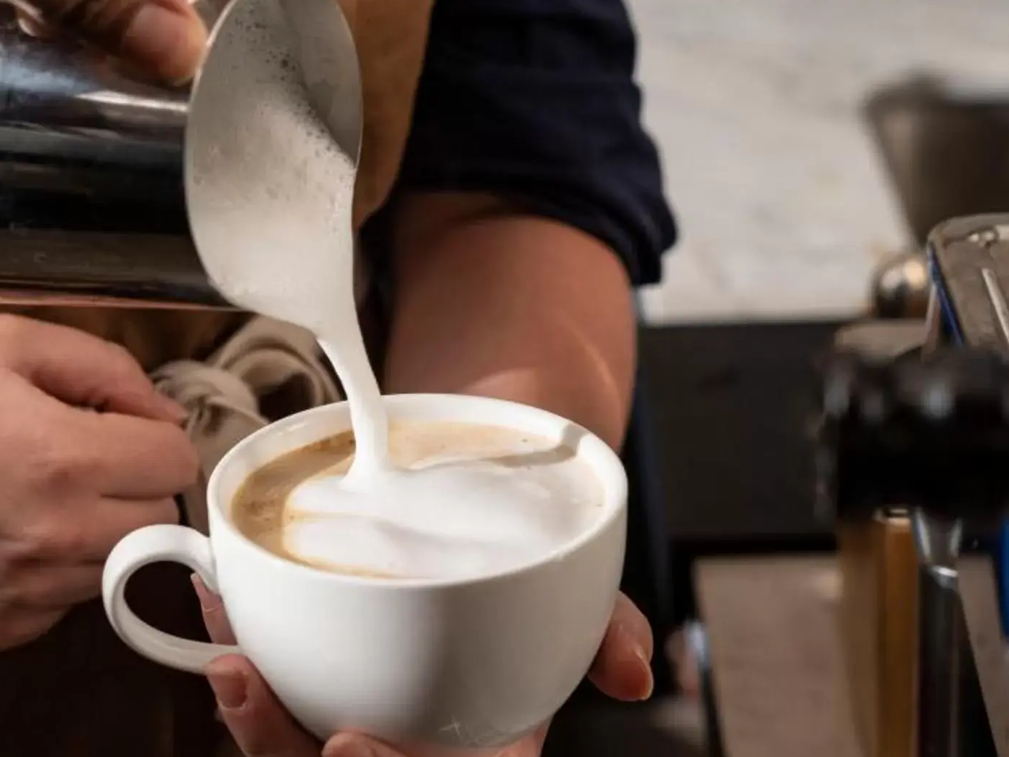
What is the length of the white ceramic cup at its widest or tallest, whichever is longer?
11.1 centimeters

